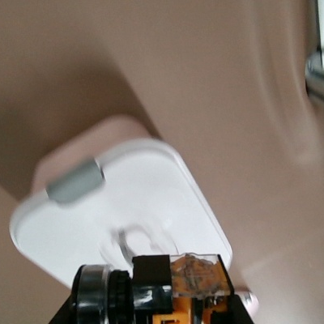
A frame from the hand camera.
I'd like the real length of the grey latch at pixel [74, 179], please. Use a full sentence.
The real-world length of the grey latch at pixel [74, 179] comes to approximately 0.069 metres.
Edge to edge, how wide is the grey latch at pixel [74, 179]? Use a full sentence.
Side to side, the width of the grey latch at pixel [74, 179] is about 0.033 metres.
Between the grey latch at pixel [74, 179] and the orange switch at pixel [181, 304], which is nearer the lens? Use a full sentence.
In the depth comparison of the orange switch at pixel [181, 304] and the grey latch at pixel [74, 179], the closer one is the orange switch.
